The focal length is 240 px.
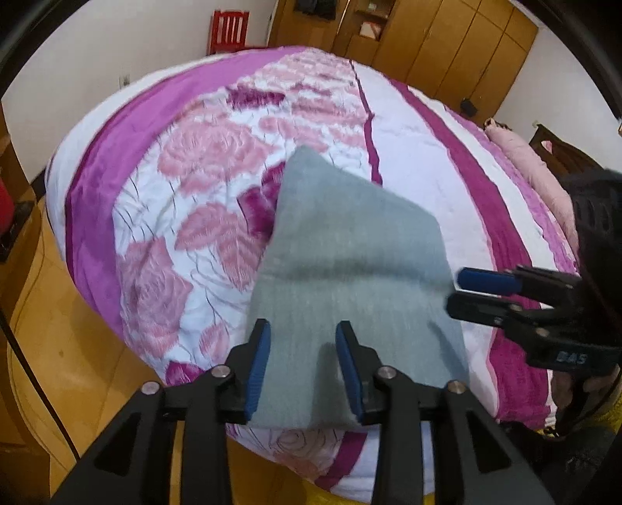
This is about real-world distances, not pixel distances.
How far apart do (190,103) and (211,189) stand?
0.171 m

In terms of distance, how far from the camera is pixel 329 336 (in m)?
0.137

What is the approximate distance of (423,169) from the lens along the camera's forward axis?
329 mm

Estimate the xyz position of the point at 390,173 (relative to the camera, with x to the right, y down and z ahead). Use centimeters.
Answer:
(12.3, -12.5, 28.9)

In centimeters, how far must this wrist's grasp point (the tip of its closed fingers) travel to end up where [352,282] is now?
5.1

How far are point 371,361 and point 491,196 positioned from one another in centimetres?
53.7

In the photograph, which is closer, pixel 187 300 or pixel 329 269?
pixel 329 269

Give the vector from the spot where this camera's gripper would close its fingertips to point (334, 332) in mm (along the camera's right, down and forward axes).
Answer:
(21, 6, 8)

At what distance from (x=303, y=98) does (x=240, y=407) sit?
0.441 meters

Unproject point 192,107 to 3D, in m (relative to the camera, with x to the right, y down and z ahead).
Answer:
(-0.148, -0.218, 0.250)

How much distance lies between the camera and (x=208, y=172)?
0.214 meters

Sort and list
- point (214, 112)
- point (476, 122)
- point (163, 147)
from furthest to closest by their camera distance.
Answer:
point (476, 122), point (214, 112), point (163, 147)

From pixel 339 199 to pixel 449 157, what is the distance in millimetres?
424

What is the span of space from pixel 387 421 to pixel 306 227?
13.4 centimetres

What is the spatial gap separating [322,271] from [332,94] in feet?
1.425

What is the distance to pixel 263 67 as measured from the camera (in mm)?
458

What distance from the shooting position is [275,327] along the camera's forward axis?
136 millimetres

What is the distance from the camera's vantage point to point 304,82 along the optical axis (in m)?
0.422

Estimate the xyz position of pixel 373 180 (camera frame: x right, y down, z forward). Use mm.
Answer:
(87, -102, 264)

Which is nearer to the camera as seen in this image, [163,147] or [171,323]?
[171,323]

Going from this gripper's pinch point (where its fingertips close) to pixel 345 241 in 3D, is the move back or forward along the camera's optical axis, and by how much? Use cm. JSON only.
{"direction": "forward", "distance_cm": 3.6}

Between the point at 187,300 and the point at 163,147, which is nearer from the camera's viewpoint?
the point at 187,300

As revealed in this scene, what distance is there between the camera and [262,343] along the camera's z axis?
10.1 centimetres

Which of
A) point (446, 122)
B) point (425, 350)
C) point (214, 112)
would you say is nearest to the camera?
point (425, 350)

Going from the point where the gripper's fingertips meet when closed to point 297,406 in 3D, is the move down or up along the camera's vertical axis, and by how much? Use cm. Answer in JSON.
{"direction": "down", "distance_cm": 4.0}

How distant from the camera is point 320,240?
0.535 feet

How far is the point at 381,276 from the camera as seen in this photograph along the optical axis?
0.165m
